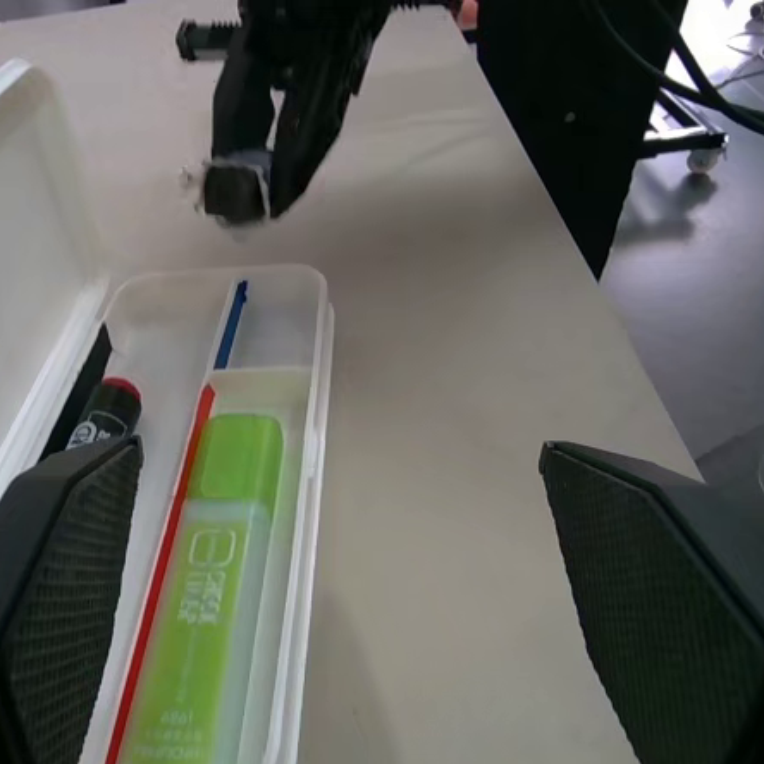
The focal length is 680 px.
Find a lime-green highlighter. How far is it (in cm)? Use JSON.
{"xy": [181, 747], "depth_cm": 13.5}
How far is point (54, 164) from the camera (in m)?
0.205
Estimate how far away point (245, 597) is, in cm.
15.5
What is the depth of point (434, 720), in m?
0.141
